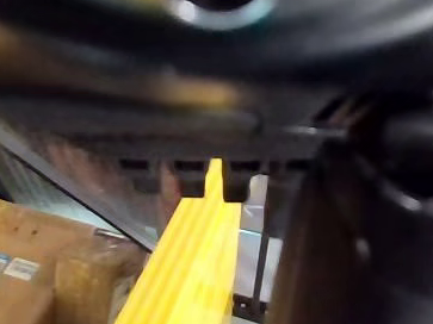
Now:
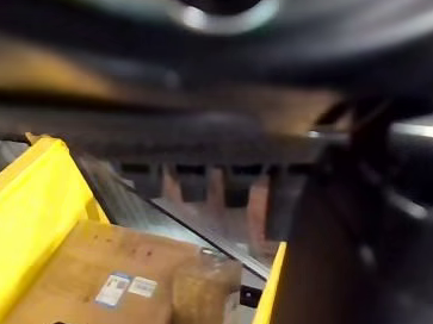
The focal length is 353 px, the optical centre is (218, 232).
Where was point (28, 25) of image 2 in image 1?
on the gripper
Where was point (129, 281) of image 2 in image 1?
[6, 262]
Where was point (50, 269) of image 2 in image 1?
out of view
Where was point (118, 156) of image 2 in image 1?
on the gripper
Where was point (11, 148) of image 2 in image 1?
out of view
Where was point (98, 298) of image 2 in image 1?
out of view
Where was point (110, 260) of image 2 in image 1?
out of view
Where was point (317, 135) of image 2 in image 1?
on the gripper
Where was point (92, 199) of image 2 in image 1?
out of view
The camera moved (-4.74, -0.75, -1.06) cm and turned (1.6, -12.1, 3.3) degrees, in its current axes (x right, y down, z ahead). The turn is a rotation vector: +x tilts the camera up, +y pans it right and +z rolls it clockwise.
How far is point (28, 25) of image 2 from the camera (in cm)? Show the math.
Same point in image 1: it moves with the camera, so can't triangulate
Estimated depth ≈ 4.0 cm
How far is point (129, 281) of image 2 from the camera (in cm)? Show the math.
Same point in image 1: (6, 262)
Lens distortion: small
Without the rotation = (6, 262) rotated by (-1.6, 12.1, -3.3) degrees = (99, 278)
Shift in x = 99 − 129 = -30 px
Pixels from centre = 99 − 218 = -119 px
Depth = (focal length × move right − pixels from centre × move ahead) ÷ shift = (353 × (-4.74) − (-119) × (-1.06)) ÷ (-30) = (-1673.22 − 126.14) ÷ (-30) = -1799.36 ÷ (-30) = 60.0 cm
